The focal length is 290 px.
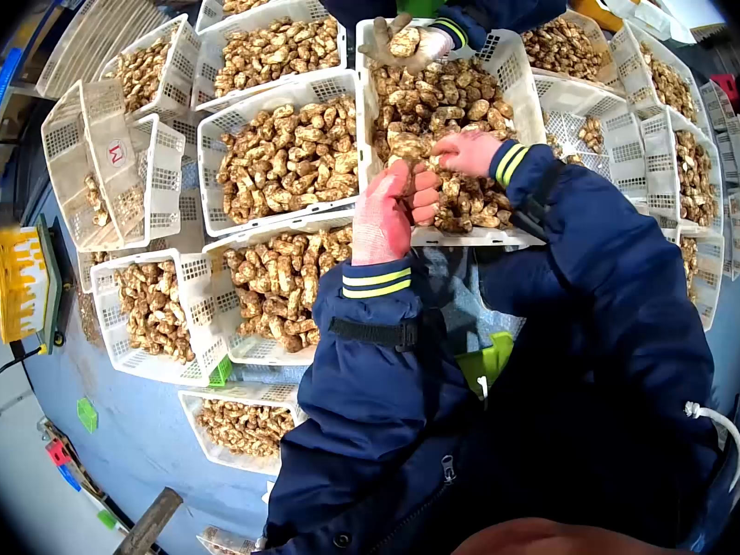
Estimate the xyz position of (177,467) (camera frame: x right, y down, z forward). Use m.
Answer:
(-1.052, 1.033, 1.015)

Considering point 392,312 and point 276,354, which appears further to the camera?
point 276,354

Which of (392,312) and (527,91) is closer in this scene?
(392,312)

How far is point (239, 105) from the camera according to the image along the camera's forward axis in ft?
1.937

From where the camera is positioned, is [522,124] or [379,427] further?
[522,124]

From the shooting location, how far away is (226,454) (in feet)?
2.729

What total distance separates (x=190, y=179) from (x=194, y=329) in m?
0.563

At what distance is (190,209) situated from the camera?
0.777 m

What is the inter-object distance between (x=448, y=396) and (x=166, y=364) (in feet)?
2.371

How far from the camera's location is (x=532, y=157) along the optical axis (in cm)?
28.1

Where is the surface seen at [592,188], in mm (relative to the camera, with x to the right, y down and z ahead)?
(239, -96, 226)

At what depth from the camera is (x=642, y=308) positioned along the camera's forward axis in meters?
0.177

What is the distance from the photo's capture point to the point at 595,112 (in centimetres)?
61.5

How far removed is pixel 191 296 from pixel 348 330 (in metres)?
0.494

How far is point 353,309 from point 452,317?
2.012 feet

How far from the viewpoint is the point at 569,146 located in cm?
67.4

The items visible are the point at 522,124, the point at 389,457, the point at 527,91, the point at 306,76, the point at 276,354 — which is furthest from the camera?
the point at 276,354

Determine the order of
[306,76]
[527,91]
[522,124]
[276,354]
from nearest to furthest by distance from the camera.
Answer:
[527,91] → [522,124] → [306,76] → [276,354]

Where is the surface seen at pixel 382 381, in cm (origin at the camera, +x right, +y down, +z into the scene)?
(1.2, 10.1, 26.4)

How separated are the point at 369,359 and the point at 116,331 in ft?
2.951

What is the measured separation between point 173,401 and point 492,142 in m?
1.414

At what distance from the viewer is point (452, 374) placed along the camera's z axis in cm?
39.5

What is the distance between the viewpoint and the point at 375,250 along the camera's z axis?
0.272 meters
